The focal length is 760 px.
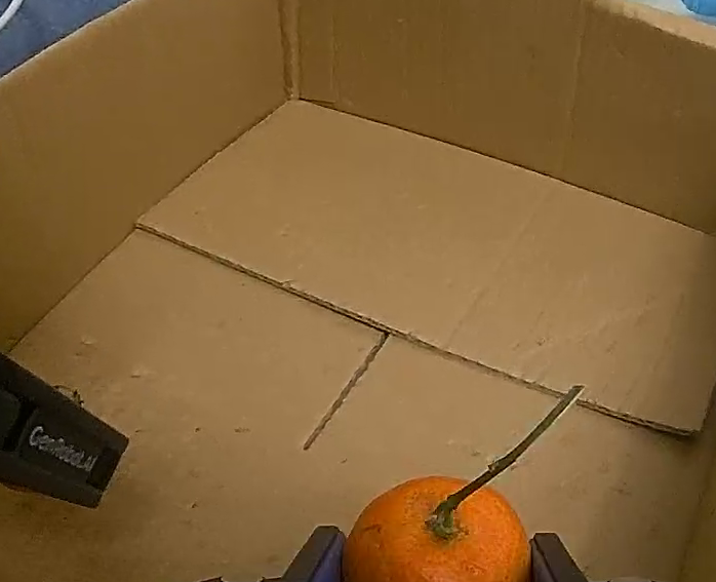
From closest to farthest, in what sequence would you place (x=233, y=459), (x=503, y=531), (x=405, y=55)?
(x=503, y=531) → (x=233, y=459) → (x=405, y=55)

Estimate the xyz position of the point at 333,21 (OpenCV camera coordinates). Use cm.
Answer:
(-1.4, -13.9, 37.9)

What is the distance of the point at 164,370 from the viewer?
11.43 inches

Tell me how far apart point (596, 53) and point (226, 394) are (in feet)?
0.697

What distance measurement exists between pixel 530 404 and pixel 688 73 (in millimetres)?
158

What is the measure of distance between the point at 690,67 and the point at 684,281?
0.094 metres

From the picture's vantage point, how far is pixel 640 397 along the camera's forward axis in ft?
0.878

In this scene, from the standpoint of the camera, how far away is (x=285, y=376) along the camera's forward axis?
287 millimetres

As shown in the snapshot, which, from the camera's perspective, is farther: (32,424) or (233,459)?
(233,459)

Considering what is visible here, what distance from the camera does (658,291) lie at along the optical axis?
308 mm

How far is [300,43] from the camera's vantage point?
399 millimetres

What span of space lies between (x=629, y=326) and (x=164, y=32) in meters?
0.236

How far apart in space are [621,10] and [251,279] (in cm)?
19.5

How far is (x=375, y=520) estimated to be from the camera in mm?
130

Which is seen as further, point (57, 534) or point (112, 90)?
point (112, 90)

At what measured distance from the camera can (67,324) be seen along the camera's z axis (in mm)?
306

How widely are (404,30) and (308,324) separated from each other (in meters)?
0.159

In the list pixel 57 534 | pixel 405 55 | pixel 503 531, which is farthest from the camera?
pixel 405 55

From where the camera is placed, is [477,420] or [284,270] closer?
[477,420]

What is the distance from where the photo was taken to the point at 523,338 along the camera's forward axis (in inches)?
11.58

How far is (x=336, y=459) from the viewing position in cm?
25.9

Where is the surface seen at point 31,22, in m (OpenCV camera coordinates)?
(-0.140, -0.115, 0.292)

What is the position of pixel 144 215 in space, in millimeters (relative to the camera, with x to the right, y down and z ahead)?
(-100, -36, 350)
